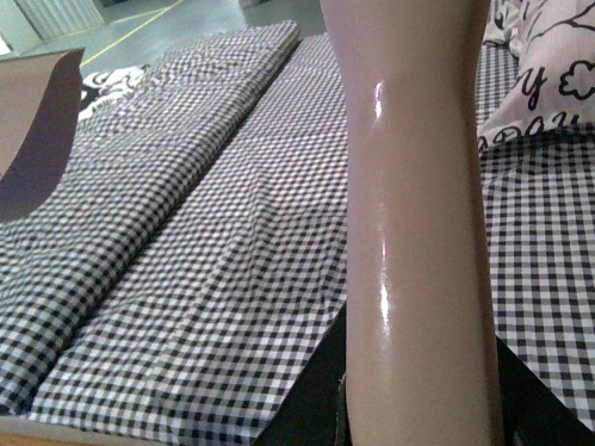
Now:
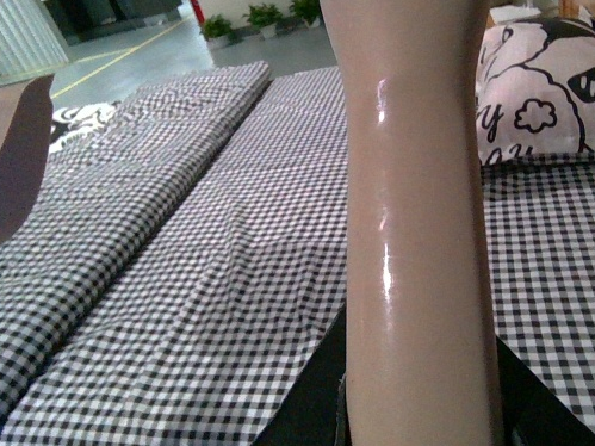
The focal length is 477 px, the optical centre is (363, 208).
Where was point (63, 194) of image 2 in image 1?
[90, 164]
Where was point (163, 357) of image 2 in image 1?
[185, 334]
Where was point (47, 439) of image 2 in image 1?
[73, 413]
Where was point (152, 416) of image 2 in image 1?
[172, 396]
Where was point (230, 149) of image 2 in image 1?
[256, 115]
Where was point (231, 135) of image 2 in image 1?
[258, 100]
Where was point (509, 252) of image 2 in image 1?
[549, 232]
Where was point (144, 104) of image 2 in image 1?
[171, 68]
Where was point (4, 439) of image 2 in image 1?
[34, 410]
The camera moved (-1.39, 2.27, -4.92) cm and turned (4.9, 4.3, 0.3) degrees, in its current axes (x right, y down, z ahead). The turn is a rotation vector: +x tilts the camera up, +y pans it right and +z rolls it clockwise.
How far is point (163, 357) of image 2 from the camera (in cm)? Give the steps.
Match in image 1: (185, 334)
Lens distortion: small
Without the rotation = (185, 334) rotated by (-4.9, -4.3, -0.3) degrees = (138, 385)
Parallax in y = 385 − 357 = 28 px
Pixels from centre = 385 − 208 = 177 px
Depth = (focal length × move down − pixels from centre × move ahead) ÷ parallax = (477 × 2.27 − 177 × (-4.92)) ÷ 28 = (1082.79 − (-870.84)) ÷ 28 = 1953.63 ÷ 28 = 69.8 cm
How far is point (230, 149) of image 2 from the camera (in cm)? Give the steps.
Match in image 1: (256, 115)
Lens distortion: small
Without the rotation = (256, 115) rotated by (-4.9, -4.3, -0.3) degrees = (219, 156)
Parallax in x = 219 − 230 = -11 px
Pixels from centre = 219 − 363 = -144 px
Depth = (focal length × move right − pixels from centre × move ahead) ÷ parallax = (477 × (-1.39) − (-144) × (-4.92)) ÷ (-11) = (-663.03 − 708.48) ÷ (-11) = -1371.51 ÷ (-11) = 124.7 cm
